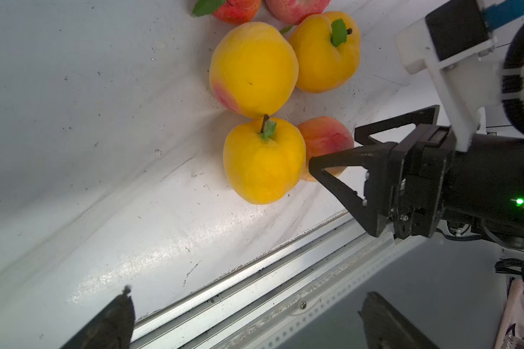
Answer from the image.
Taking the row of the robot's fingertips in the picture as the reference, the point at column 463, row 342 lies below it.
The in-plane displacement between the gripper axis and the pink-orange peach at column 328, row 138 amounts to 86mm right and 3mm up.
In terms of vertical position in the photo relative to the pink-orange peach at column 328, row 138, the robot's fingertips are further down.
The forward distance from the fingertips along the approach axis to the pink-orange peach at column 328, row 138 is 160mm.
